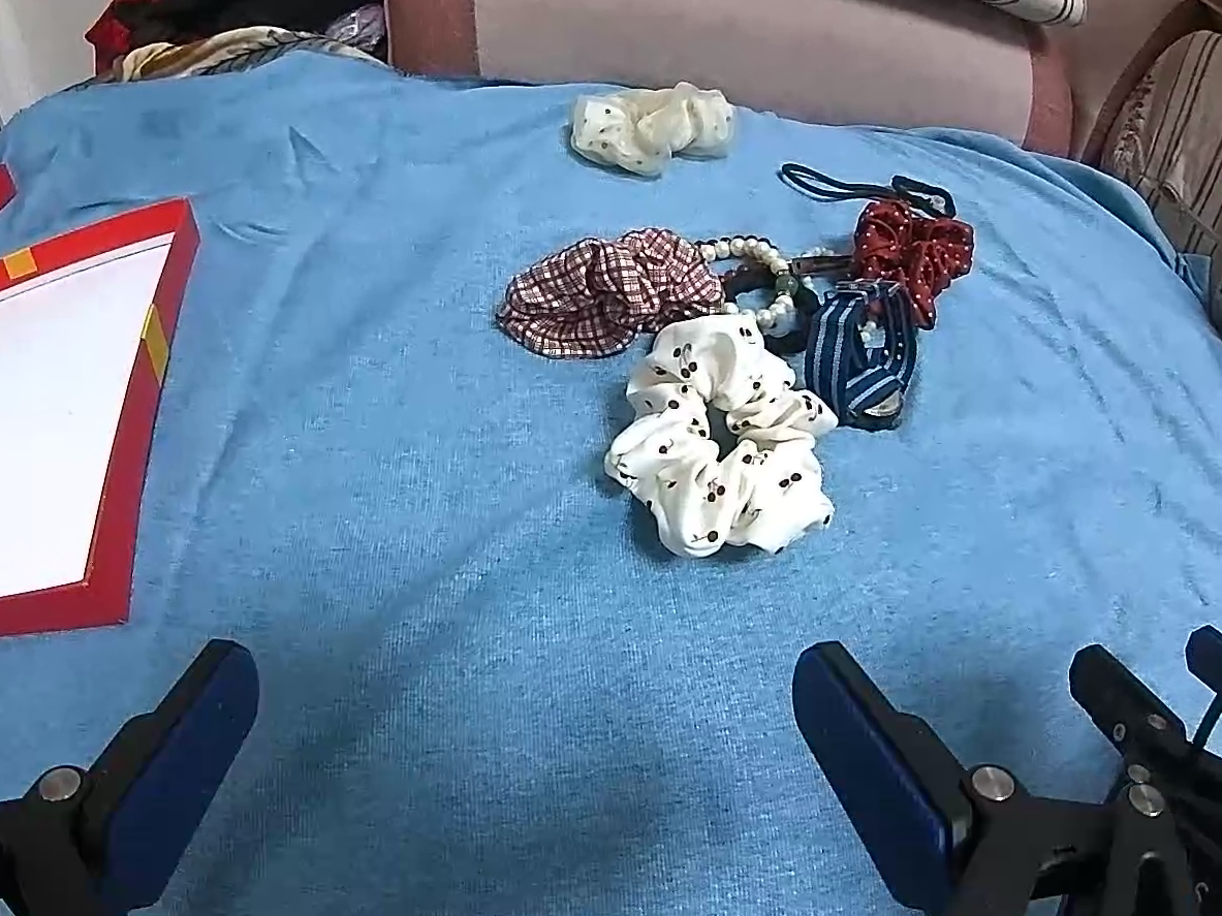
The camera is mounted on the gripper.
> If the arm adds an item to the right end of the row formed by the red dotted scrunchie near (x=914, y=250) and the red checked scrunchie near (x=604, y=292), which one does it go next to, the red dotted scrunchie near (x=914, y=250) or the red checked scrunchie near (x=604, y=292)?
A) the red dotted scrunchie
B) the red checked scrunchie
A
> In the picture, is moving to the red dotted scrunchie near (x=914, y=250) from the centre a move towards or away from the right edge?
A) towards
B) away from
A
> If someone blew on the blue cloth near (x=378, y=443) from the side facing away from the middle of the photo, which way would it drift in the image, right or left?
A) right
B) left
A
